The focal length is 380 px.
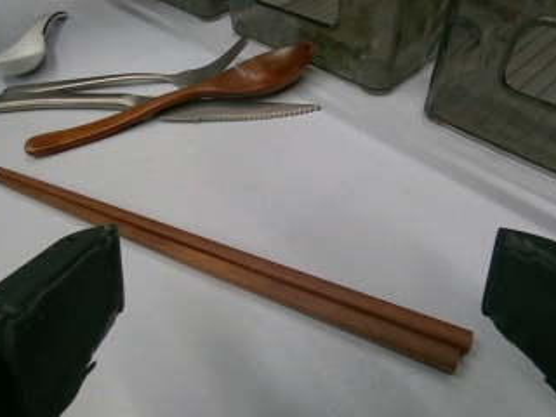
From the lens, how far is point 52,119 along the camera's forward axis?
24.6 centimetres

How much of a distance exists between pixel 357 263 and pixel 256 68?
0.461ft

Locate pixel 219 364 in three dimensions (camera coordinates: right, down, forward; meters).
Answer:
(-0.021, 0.055, 0.132)

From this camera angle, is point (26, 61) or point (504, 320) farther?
point (26, 61)

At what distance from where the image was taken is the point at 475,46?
0.170 m

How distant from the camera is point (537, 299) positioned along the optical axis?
0.242 ft

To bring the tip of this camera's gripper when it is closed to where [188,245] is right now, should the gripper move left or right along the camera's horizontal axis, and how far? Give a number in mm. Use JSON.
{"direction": "left", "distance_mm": 43}

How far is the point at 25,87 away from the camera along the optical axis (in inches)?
10.56

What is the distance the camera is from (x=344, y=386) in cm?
12.4

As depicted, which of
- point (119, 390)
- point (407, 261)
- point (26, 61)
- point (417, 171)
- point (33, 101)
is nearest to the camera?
point (119, 390)

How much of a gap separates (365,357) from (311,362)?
0.72 inches

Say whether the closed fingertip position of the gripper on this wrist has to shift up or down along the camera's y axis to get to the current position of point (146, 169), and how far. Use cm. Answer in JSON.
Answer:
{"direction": "up", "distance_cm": 2.8}

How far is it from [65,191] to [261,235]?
0.108 m

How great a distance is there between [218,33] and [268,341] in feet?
0.839

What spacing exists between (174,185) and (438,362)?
0.461 ft

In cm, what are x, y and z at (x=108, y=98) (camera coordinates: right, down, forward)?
(-11.2, -7.3, 24.4)

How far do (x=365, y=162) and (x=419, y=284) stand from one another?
0.229ft

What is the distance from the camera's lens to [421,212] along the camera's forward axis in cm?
16.7

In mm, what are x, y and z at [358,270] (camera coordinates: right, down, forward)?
(32, 25, 152)

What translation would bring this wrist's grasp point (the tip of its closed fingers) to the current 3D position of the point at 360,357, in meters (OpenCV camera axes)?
(0.023, 0.044, 0.017)

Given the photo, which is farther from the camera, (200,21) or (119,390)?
(200,21)

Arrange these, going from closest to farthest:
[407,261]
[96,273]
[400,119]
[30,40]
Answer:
[96,273], [407,261], [400,119], [30,40]

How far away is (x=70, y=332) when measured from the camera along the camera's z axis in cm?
6.5

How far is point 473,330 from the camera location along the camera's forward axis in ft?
0.432

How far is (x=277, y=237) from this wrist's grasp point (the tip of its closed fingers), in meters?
0.054

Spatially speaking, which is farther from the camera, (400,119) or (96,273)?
(400,119)

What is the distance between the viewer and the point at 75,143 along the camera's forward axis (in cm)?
22.0
